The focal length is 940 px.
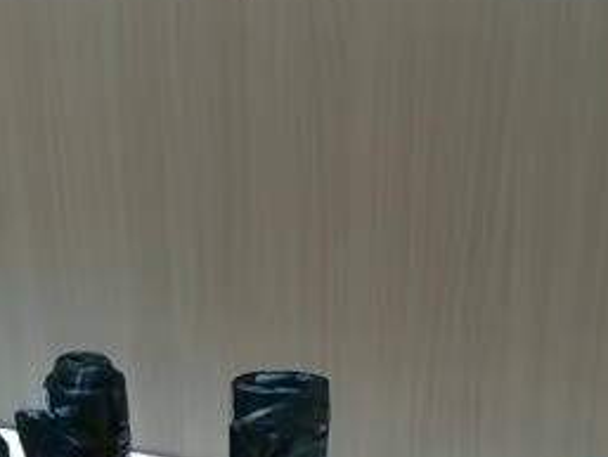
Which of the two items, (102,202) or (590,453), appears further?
(102,202)

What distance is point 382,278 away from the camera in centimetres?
60.1

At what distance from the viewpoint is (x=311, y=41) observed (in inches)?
22.67

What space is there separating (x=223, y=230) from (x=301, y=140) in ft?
0.279

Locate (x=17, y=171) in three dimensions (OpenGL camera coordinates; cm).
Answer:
(-20.3, 4.0, -66.9)

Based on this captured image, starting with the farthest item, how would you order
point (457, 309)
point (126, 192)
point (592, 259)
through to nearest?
point (126, 192) → point (457, 309) → point (592, 259)

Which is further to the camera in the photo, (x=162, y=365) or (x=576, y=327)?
(x=162, y=365)

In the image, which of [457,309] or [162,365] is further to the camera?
[162,365]

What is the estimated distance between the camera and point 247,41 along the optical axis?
589mm

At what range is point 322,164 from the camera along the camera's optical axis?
59.4cm

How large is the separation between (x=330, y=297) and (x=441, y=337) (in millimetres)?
78

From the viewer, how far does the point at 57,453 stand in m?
0.448

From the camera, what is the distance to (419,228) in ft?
1.918

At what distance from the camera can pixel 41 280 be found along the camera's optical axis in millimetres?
688

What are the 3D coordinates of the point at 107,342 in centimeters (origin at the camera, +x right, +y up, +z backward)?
(-14.3, -8.3, -68.3)

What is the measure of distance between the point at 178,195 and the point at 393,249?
151 millimetres

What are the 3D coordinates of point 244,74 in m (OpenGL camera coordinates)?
(-0.037, 0.097, -0.596)

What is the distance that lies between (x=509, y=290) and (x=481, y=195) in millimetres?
62

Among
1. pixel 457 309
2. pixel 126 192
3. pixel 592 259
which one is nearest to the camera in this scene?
pixel 592 259

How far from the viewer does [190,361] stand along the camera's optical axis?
2.182 feet

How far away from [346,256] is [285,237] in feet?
0.142

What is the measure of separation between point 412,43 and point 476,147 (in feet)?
0.238

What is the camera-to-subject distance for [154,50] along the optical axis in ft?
2.006
